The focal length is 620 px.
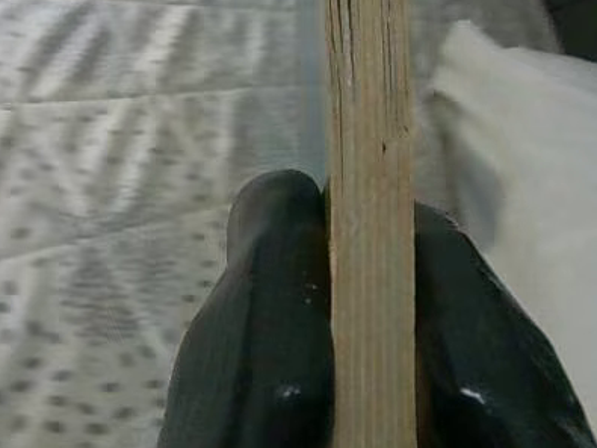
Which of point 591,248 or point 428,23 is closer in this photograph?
point 591,248

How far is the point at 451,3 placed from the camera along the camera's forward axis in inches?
34.58

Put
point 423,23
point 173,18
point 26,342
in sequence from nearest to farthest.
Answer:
point 26,342
point 173,18
point 423,23

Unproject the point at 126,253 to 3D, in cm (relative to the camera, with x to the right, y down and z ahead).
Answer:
(-9.9, 1.7, 35.9)

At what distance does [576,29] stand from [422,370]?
1.080 meters

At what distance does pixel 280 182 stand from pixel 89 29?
1.350 feet

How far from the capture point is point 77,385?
305mm

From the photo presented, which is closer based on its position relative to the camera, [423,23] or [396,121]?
[396,121]

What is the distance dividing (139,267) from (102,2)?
23.3cm

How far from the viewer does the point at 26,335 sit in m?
0.305

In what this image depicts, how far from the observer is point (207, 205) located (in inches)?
16.23

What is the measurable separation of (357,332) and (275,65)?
0.510 metres

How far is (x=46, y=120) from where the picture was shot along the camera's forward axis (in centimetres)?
37.9

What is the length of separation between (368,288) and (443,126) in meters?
0.587

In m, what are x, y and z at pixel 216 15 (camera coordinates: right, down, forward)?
(-0.073, -0.187, 0.540)

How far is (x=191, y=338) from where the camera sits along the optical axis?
6.6 cm

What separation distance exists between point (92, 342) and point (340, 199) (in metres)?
0.285

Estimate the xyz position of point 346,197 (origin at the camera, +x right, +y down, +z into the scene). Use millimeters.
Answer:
(5, -3, 65)

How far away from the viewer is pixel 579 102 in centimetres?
54.0

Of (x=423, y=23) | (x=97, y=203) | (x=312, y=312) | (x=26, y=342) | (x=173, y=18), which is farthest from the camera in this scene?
(x=423, y=23)

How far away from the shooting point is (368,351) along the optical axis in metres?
0.063

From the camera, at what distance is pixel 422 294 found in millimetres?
66
